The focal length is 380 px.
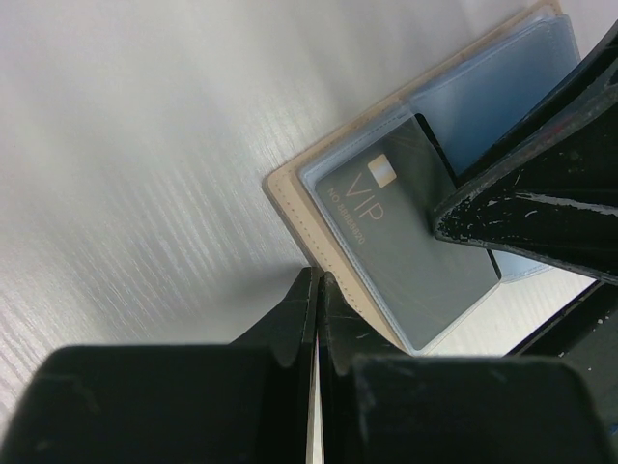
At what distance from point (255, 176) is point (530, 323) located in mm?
161

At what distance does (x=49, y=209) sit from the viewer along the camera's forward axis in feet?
0.395

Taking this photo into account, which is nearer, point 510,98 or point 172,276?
point 172,276

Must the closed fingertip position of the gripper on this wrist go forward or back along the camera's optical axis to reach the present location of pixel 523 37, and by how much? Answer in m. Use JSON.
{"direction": "forward", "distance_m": 0.022}

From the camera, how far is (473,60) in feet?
0.542

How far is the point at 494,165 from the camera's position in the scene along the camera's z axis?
0.126 meters

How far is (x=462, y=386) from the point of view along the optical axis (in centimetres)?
3.2

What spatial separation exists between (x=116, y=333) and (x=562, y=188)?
154mm

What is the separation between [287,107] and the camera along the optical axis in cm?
14.4

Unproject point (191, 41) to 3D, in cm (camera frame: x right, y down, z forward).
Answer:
(-4.3, -6.7, 13.1)

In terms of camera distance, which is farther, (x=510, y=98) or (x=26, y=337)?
(x=510, y=98)

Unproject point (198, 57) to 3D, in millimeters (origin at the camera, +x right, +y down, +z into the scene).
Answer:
(-41, -62, 132)

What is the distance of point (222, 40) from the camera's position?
0.134 m

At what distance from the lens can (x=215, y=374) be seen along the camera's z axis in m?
0.032

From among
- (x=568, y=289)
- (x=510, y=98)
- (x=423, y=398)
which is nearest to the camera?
(x=423, y=398)

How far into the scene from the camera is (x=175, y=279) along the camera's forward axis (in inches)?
5.31

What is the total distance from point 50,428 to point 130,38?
0.428 feet

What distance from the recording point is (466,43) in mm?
169

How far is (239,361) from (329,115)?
5.14 inches

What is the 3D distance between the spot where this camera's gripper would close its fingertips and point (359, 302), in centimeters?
2.1

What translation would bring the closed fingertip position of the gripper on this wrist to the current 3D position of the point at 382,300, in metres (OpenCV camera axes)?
(0.028, 0.009, 0.007)

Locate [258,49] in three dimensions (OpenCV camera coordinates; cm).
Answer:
(-2.1, -6.7, 13.8)

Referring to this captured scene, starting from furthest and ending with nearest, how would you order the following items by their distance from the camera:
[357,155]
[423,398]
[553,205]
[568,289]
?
[568,289]
[357,155]
[553,205]
[423,398]

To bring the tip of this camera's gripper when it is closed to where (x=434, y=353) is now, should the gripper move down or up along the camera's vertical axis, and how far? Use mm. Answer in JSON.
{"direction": "down", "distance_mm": 37}

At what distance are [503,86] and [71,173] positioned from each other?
0.581 ft

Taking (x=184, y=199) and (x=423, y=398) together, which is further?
(x=184, y=199)

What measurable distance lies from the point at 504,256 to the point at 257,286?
4.55 inches
